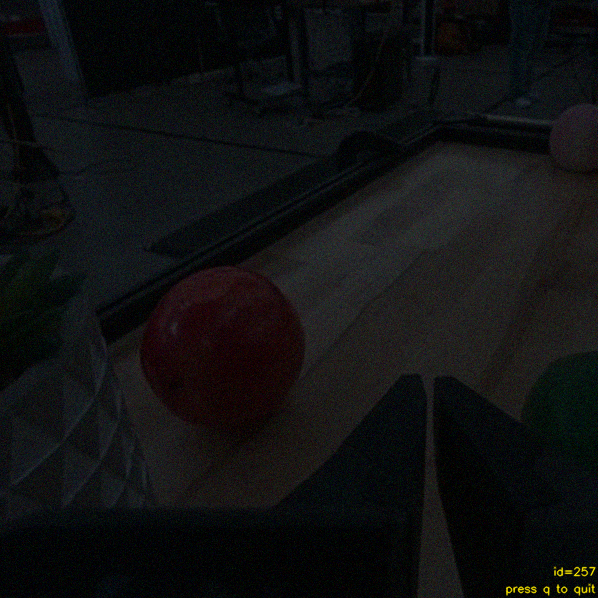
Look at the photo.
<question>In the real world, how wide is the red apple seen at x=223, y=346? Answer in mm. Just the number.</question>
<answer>77</answer>
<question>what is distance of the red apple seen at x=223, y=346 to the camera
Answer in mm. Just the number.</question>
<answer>250</answer>
